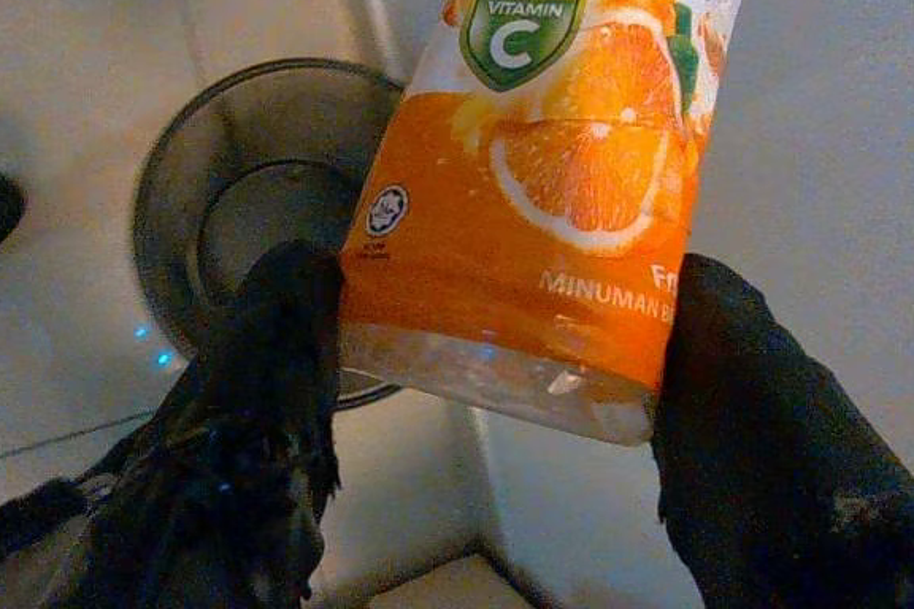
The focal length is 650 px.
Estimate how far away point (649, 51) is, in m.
0.089
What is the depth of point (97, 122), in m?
0.654
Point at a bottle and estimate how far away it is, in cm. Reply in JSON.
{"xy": [513, 251], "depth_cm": 8.1}
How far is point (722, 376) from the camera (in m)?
0.072
